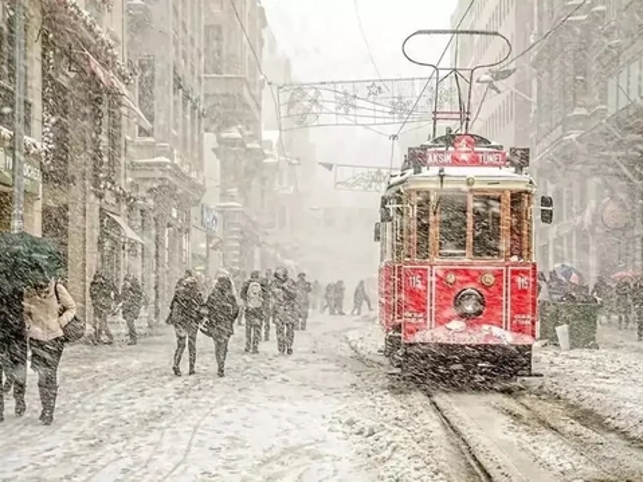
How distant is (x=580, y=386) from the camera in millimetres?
13678

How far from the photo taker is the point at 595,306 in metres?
20.8

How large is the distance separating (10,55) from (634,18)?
65.0 feet

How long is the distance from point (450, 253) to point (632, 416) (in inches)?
148

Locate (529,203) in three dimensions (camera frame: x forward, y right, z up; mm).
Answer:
(13731, 2775, 501)

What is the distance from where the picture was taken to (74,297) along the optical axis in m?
24.7

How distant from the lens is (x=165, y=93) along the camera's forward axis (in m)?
34.0

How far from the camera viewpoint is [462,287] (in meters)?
13.4

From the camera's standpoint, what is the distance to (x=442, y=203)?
13696 millimetres

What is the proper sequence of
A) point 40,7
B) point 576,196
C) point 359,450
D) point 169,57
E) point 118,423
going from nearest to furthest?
point 359,450 < point 118,423 < point 40,7 < point 169,57 < point 576,196

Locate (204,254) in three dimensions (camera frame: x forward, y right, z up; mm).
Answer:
(46335, -5238, -602)

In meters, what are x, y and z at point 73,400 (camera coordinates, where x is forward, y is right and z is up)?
(12.22, -2.93, -1.89)

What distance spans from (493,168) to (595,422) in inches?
174

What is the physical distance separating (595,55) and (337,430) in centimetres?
3001

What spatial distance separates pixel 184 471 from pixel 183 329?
7919 millimetres

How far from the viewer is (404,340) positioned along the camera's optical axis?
43.9 ft

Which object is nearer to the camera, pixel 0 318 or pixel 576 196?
pixel 0 318

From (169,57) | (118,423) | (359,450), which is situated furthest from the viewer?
(169,57)

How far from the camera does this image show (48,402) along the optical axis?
10.1m

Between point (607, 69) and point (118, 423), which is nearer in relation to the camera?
point (118, 423)

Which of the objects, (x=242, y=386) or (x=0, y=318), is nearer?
(x=0, y=318)

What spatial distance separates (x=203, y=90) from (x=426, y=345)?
110ft

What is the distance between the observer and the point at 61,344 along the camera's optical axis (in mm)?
10135
